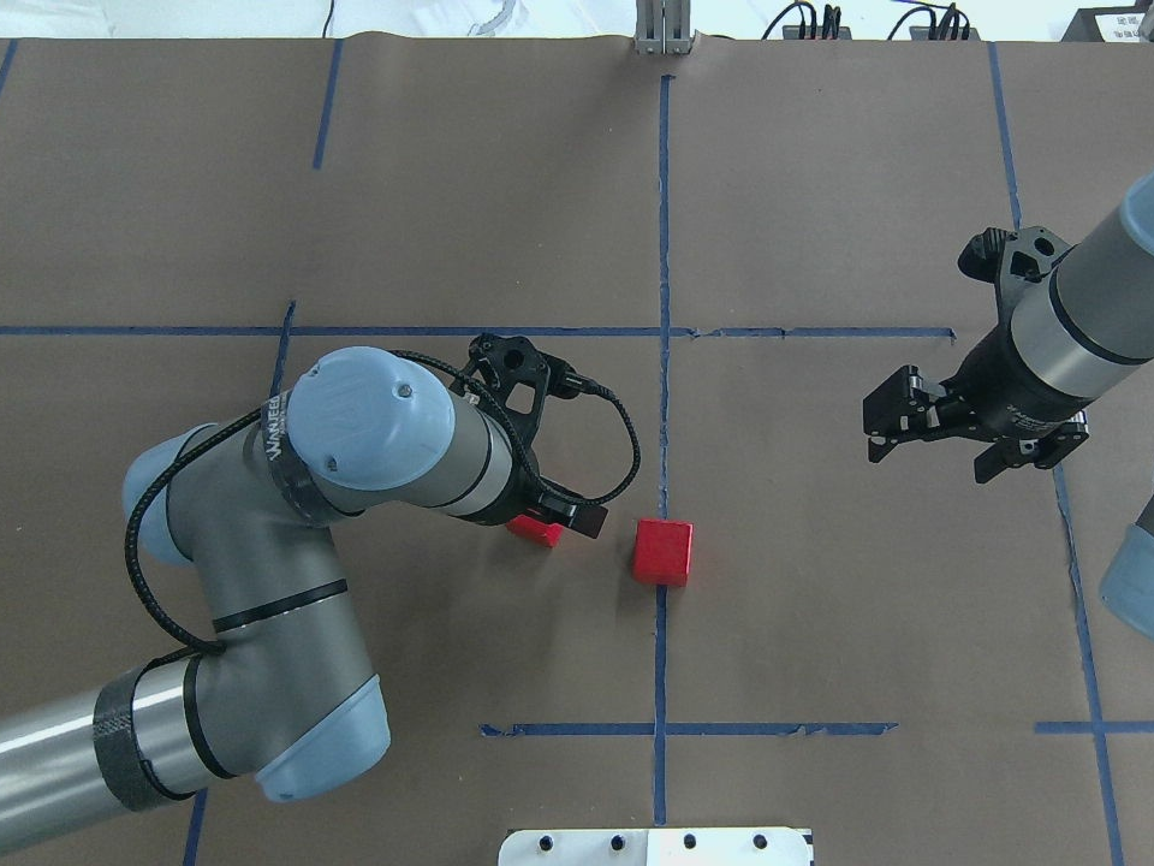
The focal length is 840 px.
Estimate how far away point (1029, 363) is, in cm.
50.1
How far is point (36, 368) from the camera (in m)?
0.872
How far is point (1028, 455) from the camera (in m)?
0.631
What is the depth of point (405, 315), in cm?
90.0
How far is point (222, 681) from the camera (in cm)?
46.8
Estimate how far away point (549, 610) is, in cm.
79.3
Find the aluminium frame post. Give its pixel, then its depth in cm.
(660, 27), 99.3 cm
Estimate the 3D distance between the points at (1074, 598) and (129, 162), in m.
1.127
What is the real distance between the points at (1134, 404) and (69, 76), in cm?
128.1
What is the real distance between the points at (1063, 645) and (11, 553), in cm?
100.2
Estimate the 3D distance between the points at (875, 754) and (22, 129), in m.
1.164
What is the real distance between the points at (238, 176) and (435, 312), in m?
0.305
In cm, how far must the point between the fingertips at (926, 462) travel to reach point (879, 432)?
8.4
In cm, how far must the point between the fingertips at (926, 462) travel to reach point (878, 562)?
17.8
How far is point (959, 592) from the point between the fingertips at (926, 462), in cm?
19.8
